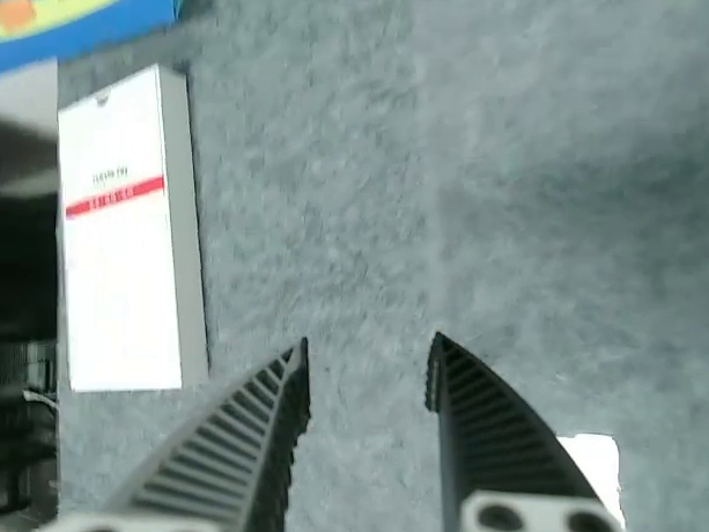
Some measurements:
I'm wondering how far the white box @ (127, 235) is from pixel (124, 183). -> 3.0 centimetres
Checking: how far is the white box @ (127, 235) from my camera right now? -> 29.7 centimetres
As seen in the photo, which lies farther from the camera: pixel (583, 293) or pixel (280, 180)? -> Pixel (280, 180)
how far apart pixel (379, 392) and pixel (312, 56) -> 17.1 centimetres
Tell me the distance from the viewpoint to pixel (312, 56). -> 26.8 centimetres
Can you tell how far pixel (191, 327) is from the camera? -> 28.8 centimetres
